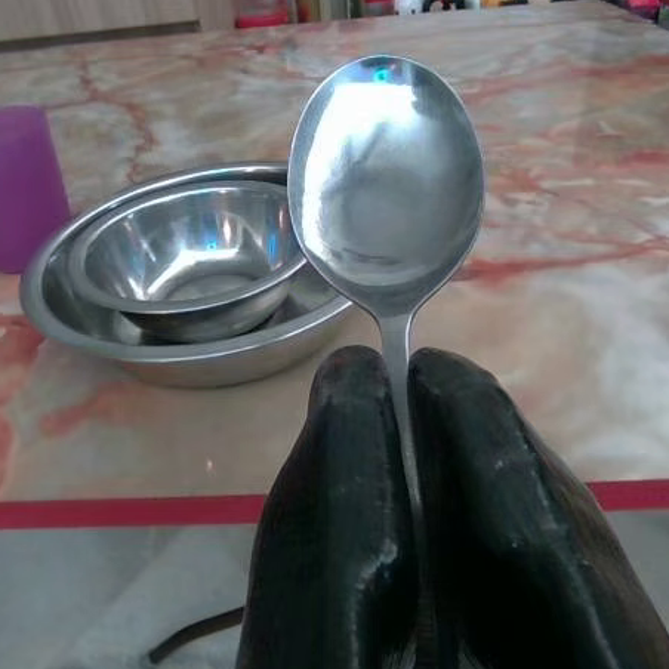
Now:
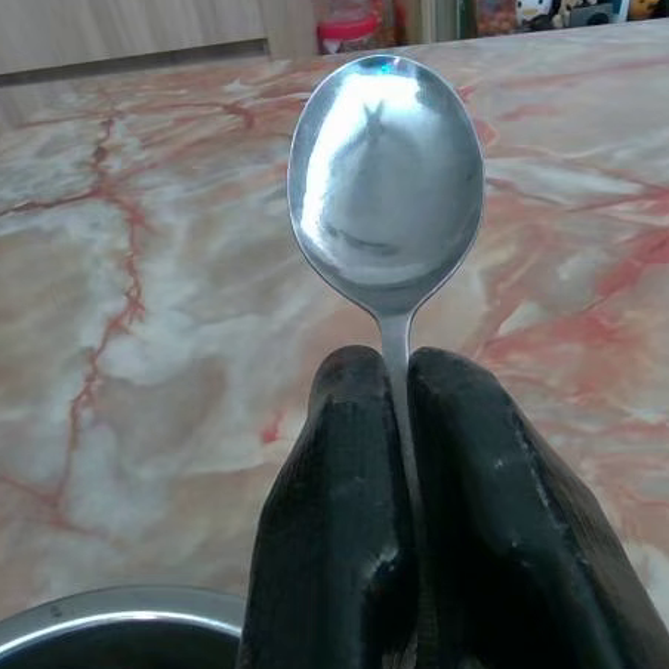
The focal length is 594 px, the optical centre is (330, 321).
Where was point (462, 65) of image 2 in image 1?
[353, 31]
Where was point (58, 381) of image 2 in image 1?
[112, 169]
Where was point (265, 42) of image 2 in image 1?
[197, 23]
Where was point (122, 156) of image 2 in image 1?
[104, 82]
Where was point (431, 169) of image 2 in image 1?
moved
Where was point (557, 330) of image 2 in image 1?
hidden
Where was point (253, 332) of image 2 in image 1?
[234, 142]
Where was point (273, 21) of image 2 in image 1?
[202, 7]
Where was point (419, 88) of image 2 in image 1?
moved
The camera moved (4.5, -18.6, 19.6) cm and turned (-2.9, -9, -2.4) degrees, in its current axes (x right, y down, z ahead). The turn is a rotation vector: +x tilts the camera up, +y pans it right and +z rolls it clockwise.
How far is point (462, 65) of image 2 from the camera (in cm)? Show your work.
In image 1: (353, 31)
Lens distortion: small
Corrected for the turn = (353, 31) rotated by (2.9, 9, 2.4) degrees = (463, -10)
Disparity in y = -10 − 65 = -75 px
Pixels from centre = -10 − 321 = -331 px
Depth = (focal length × move down − pixels from centre × move ahead) ÷ disparity = (594 × (-18.6) − (-331) × 19.6) ÷ (-75) = (-11048.4 − (-6487.6)) ÷ (-75) = -4560.8 ÷ (-75) = 60.8 cm
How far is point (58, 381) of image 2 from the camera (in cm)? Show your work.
In image 1: (112, 169)
Lens distortion: small
Corrected for the turn = (112, 169) rotated by (2.9, 9, 2.4) degrees = (217, 137)
Disparity in y = 137 − 381 = -244 px
Pixels from centre = 137 − 321 = -184 px
Depth = (focal length × move down − pixels from centre × move ahead) ÷ disparity = (594 × (-18.6) − (-184) × 19.6) ÷ (-244) = (-11048.4 − (-3606.4)) ÷ (-244) = -7442 ÷ (-244) = 30.5 cm
